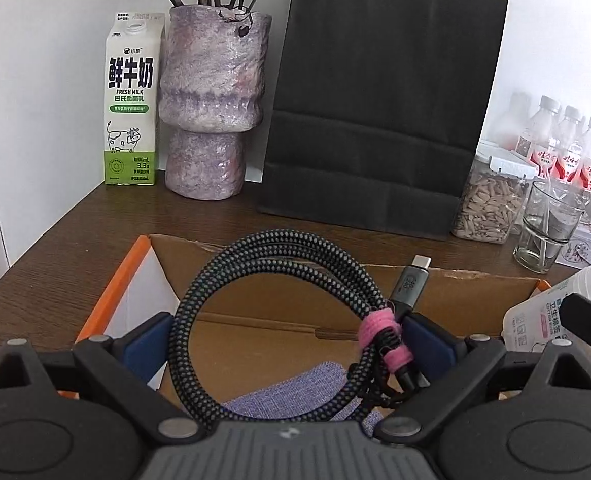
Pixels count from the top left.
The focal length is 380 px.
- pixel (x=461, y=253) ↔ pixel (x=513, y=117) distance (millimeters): 248
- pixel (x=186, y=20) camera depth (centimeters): 35.6
